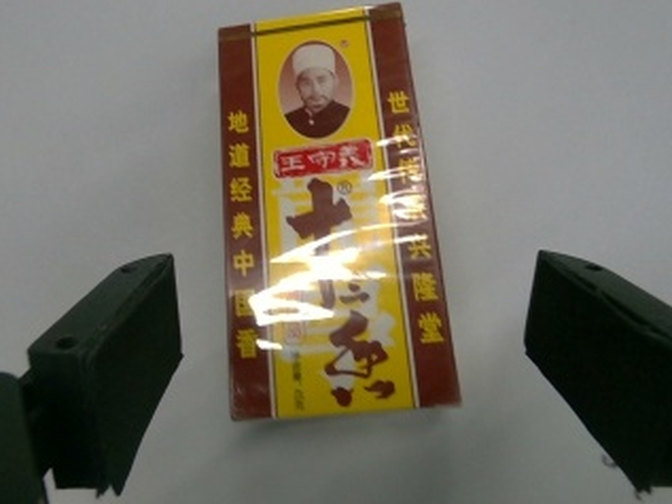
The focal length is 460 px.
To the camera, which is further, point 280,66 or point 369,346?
point 280,66

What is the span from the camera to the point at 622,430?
0.245 ft

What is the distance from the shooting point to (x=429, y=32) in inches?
6.54

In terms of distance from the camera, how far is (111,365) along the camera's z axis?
0.066 m

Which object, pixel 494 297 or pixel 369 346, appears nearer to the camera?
pixel 369 346

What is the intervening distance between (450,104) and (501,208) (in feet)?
0.131

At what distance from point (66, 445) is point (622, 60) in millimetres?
190

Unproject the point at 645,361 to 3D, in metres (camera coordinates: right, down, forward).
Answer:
(0.045, 0.016, 0.069)

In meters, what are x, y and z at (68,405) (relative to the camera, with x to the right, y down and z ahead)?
(-0.037, 0.021, 0.061)

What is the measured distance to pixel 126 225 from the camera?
0.154 m

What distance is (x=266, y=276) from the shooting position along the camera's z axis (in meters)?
0.123

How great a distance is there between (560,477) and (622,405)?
0.070 meters

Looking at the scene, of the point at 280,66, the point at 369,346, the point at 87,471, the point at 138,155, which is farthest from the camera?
the point at 138,155

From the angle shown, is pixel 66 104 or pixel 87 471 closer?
pixel 87 471

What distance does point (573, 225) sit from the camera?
0.483 feet

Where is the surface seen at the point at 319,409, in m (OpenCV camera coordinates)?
(-0.004, 0.039, 0.115)

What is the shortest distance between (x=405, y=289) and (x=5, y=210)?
14.3cm

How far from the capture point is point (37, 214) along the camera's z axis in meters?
0.156

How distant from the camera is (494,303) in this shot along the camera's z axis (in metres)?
0.143

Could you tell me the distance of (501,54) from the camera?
6.40 inches

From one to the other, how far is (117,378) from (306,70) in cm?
10.4

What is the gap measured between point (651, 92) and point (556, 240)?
61 millimetres

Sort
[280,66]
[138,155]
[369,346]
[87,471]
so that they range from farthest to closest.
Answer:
1. [138,155]
2. [280,66]
3. [369,346]
4. [87,471]
